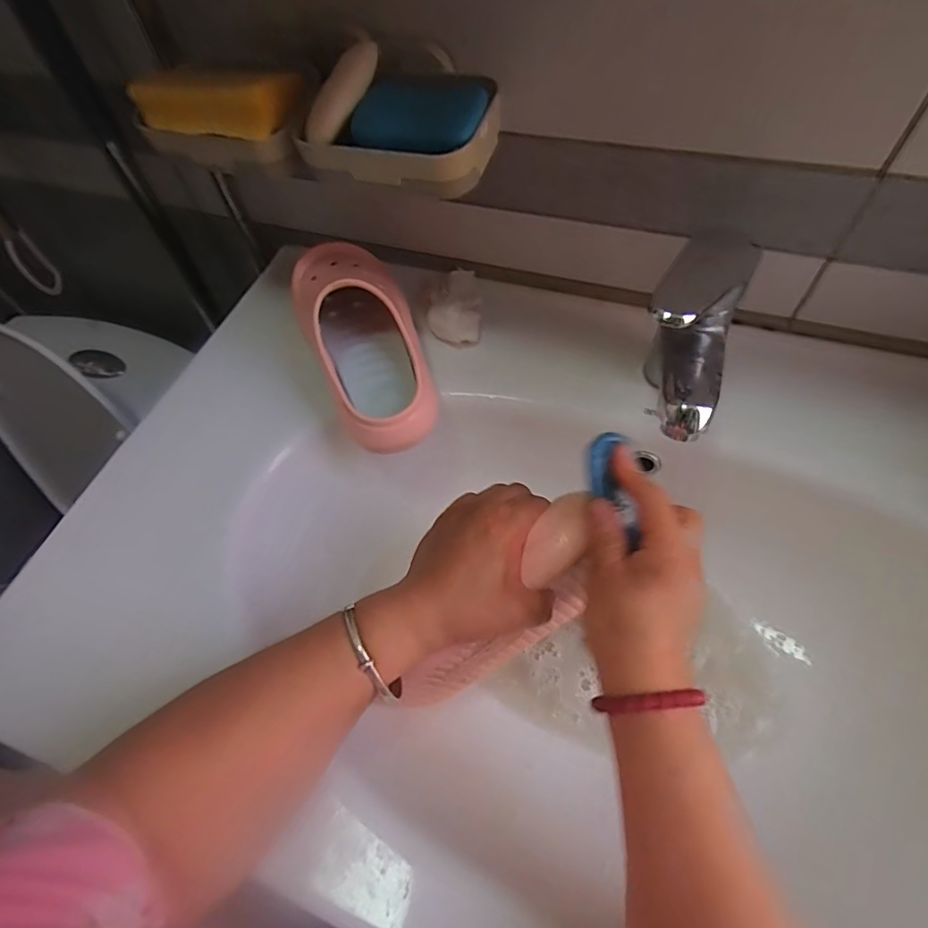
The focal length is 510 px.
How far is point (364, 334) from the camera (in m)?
0.385
